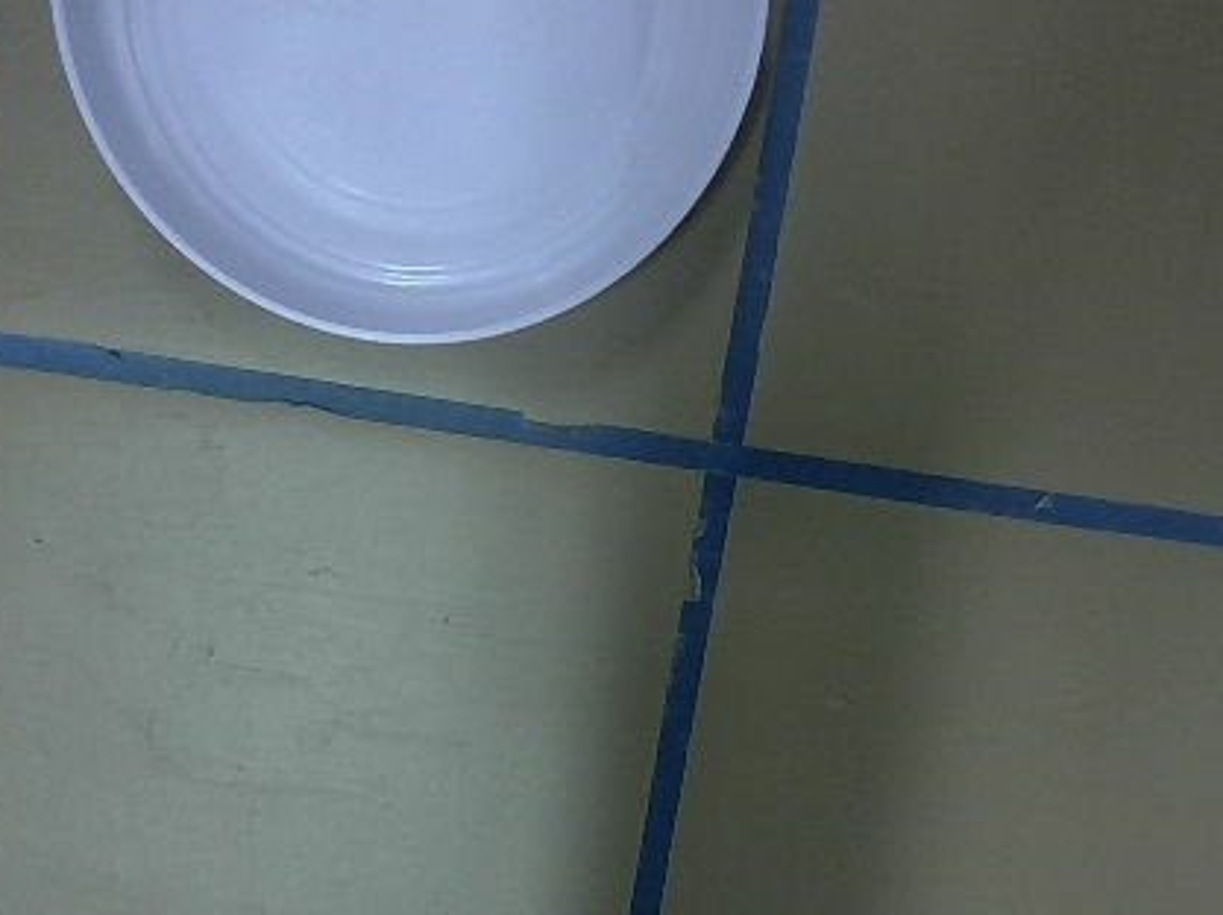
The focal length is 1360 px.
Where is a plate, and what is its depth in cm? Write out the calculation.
Pixel: (417, 83)
Opposite edges: (74, 89), (749, 89)
Apparent span = 749 − 74 = 675 px
Real span ≈ 19.2 cm
Distance from the camera = focal length × real span ÷ apparent span = 1360 × 19.2 ÷ 675 = 38.7 cm
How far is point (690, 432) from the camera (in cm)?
42.7
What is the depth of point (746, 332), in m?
0.422
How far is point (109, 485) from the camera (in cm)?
42.9
